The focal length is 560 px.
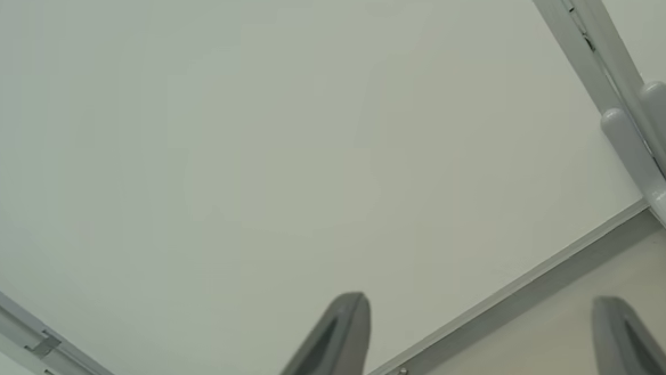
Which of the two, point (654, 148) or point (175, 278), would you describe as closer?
point (654, 148)

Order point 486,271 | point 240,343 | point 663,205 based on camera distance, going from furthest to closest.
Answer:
1. point 240,343
2. point 486,271
3. point 663,205

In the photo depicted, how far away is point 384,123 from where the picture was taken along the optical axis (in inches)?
33.54

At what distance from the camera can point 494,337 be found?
96.6 centimetres

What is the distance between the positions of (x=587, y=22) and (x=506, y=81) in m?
0.14

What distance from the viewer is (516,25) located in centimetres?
77.3

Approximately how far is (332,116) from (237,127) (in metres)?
0.14

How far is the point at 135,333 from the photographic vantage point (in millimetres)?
1054

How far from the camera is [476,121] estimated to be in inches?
32.61

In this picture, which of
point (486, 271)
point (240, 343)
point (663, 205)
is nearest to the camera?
point (663, 205)

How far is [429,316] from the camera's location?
3.167 feet

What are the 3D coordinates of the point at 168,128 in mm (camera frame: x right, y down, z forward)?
(-233, -82, 902)

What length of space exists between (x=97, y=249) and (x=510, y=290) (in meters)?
0.68

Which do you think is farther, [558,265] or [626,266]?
[558,265]

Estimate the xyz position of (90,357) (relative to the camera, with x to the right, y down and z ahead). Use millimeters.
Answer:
(-429, 308, 1079)

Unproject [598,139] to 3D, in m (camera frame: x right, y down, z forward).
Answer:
(0.399, -0.077, 0.807)

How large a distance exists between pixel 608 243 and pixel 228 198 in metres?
0.64

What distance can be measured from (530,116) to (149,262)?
2.154ft

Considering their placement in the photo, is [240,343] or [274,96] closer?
[274,96]

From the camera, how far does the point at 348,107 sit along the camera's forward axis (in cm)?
85.3

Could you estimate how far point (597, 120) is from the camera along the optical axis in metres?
0.80

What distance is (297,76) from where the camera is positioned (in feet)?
2.78

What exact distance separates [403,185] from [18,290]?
0.67 metres
